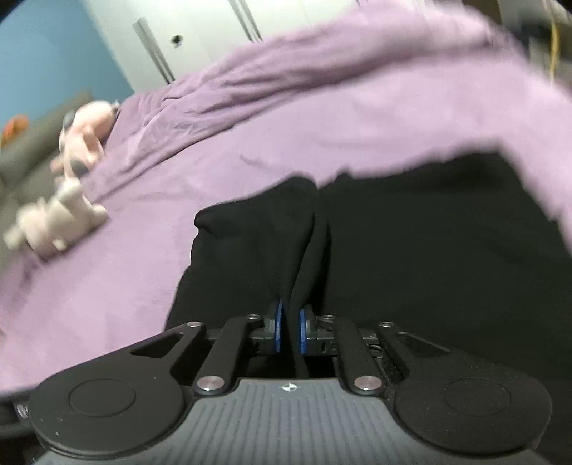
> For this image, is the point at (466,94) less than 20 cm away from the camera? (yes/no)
no
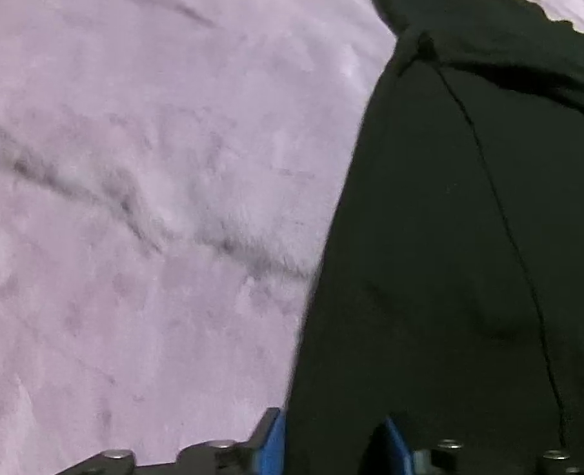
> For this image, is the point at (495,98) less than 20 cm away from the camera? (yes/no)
no
